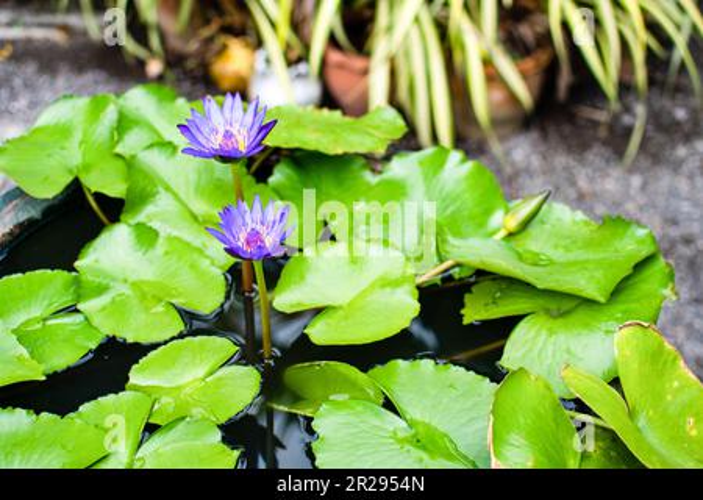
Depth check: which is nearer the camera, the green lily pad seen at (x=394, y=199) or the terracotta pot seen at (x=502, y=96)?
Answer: The green lily pad.
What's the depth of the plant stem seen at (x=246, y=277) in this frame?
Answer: 4.0 feet.
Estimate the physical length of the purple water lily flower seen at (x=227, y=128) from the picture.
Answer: 0.3 feet.
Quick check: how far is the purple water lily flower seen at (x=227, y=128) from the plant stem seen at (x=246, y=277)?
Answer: 0.5 feet.
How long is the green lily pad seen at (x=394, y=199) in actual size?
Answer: 0.9 feet.
